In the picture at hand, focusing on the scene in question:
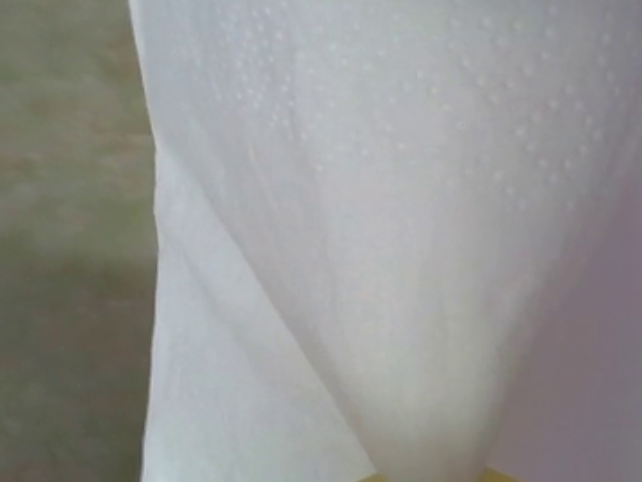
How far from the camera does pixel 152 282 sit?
0.47 meters

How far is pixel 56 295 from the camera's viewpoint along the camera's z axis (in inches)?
18.99

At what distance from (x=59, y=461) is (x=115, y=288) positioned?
4.29 inches

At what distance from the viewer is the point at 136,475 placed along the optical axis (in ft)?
1.37

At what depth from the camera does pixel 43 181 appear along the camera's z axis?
1.723 feet

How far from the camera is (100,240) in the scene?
493 mm

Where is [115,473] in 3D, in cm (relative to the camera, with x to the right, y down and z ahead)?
(-11.7, 13.4, 42.2)

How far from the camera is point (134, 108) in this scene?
53.7cm

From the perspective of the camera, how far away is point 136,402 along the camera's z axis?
0.44 metres

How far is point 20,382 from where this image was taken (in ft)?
1.51

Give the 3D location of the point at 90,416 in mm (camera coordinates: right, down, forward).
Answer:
(-137, 105, 441)

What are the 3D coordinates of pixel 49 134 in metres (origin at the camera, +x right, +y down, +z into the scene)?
(-0.198, -0.078, 0.542)

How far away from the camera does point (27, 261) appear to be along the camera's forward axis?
49.8cm

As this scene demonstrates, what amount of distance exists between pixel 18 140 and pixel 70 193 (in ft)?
0.23
